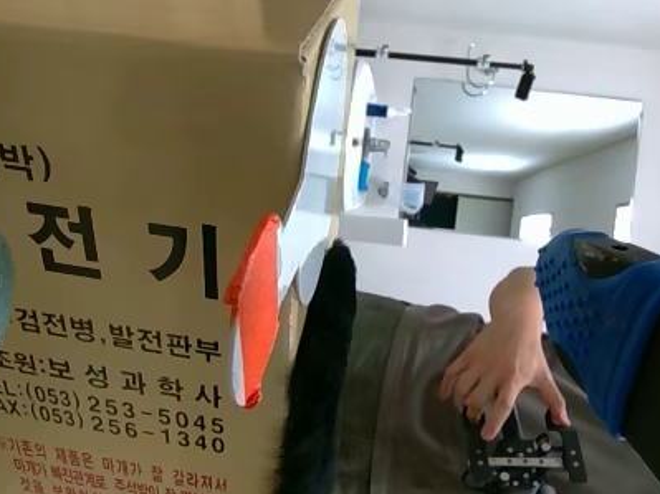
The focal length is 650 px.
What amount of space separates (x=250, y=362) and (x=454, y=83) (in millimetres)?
2583

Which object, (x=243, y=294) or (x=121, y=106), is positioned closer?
(x=243, y=294)

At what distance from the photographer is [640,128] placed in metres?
2.394

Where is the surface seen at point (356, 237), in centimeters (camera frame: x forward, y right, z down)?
(234.3, 9.6, -3.7)

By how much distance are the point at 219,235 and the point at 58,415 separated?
0.084 metres

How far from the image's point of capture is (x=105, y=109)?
0.125m

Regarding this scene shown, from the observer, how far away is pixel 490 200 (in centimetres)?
265.1

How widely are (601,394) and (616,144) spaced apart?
271.4cm

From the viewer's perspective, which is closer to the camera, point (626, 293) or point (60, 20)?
point (626, 293)

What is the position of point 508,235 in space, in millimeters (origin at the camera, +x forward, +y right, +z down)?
(2617, 723, -48)

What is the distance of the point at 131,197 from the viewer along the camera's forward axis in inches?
5.32

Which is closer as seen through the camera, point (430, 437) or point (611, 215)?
point (430, 437)

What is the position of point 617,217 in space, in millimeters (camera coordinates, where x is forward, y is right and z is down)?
(2466, 1105, -115)

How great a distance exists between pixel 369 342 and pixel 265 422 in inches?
36.83

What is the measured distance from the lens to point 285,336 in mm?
152

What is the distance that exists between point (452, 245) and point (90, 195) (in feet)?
7.940

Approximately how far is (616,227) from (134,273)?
2.571 m

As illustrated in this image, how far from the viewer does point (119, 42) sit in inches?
4.65

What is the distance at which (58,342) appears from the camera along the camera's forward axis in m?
0.164

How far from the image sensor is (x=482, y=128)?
8.551 feet

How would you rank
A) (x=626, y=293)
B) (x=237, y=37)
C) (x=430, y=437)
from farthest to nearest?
(x=430, y=437)
(x=237, y=37)
(x=626, y=293)

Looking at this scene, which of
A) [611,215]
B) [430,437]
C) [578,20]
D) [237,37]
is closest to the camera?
[237,37]

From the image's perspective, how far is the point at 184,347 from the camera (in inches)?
6.17
